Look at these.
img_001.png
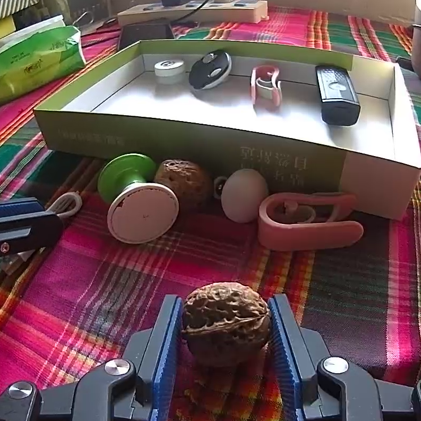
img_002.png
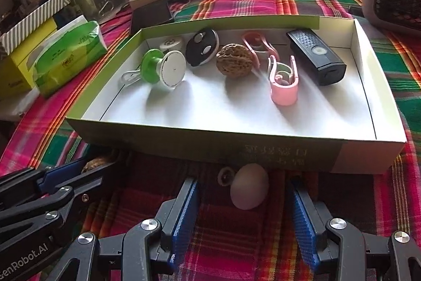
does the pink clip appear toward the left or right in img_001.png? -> right
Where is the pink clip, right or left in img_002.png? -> right
